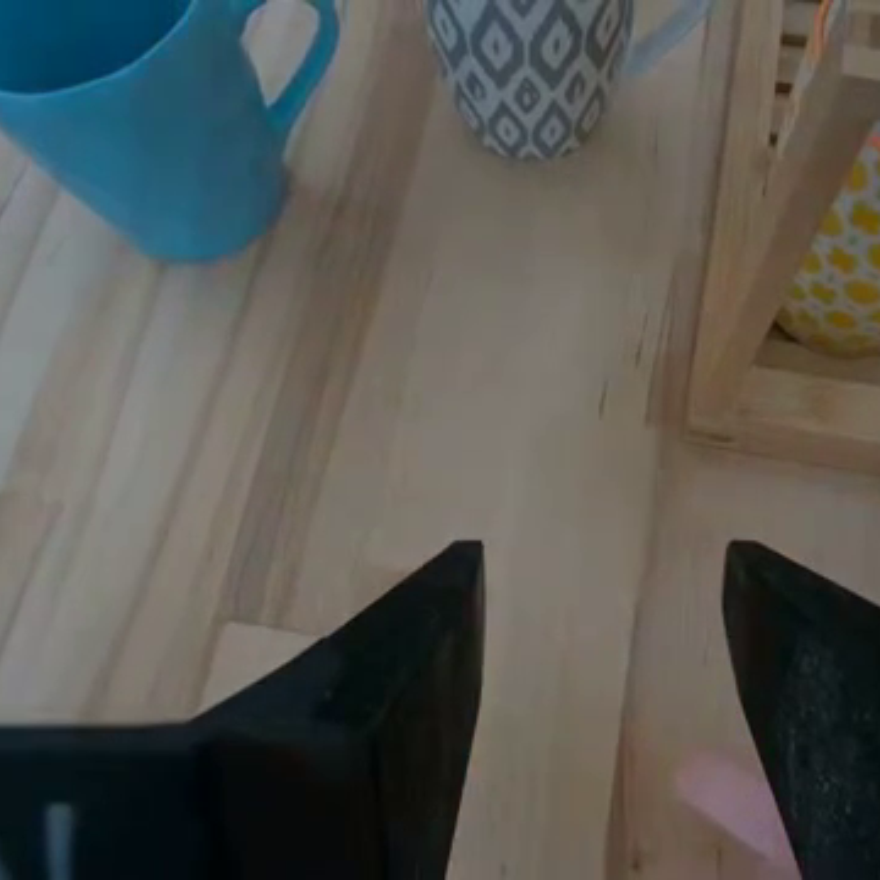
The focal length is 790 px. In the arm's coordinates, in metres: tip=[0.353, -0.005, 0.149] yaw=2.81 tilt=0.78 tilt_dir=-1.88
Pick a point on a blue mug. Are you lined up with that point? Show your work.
Blue mug: at (113, 81)
Going straight down, the gripper lands at: (594, 714)
Offset right in the image ~ -0.134 m
Offset up in the image ~ 0.159 m
Image right, in the arm's axes = (cos(yaw), sin(yaw)) = (cos(2.81), sin(2.81)) = (-0.946, 0.326)
Image up, in the arm's axes = (-sin(yaw), cos(yaw)) = (-0.326, -0.946)
Move = offset right * image right + offset up * image up = -0.134 * (-0.946, 0.326) + 0.159 * (-0.326, -0.946) = (0.075, -0.194) m
Goal = tip + move = (0.353, -0.005) + (0.075, -0.194) = (0.428, -0.199) m
Length of the move = sqrt(0.075**2 + (-0.194)**2) = 0.208 m
Lined up (within 0.02 m)? 0.208 >= 0.02, so no
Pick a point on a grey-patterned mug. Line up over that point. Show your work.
Grey-patterned mug: at (536, 57)
Going straight down, the gripper lands at: (594, 714)
Offset right in the image ~ -0.016 m
Offset up in the image ~ 0.208 m
Image right, in the arm's axes = (cos(yaw), sin(yaw)) = (cos(2.81), sin(2.81)) = (-0.946, 0.326)
Image up, in the arm's axes = (-sin(yaw), cos(yaw)) = (-0.326, -0.946)
Move = offset right * image right + offset up * image up = -0.016 * (-0.946, 0.326) + 0.208 * (-0.326, -0.946) = (-0.053, -0.202) m
Goal = tip + move = (0.353, -0.005) + (-0.053, -0.202) = (0.300, -0.207) m
Length of the move = sqrt((-0.053)**2 + (-0.202)**2) = 0.209 m
Lined up before moving (within 0.02 m)? 0.209 >= 0.02, so no
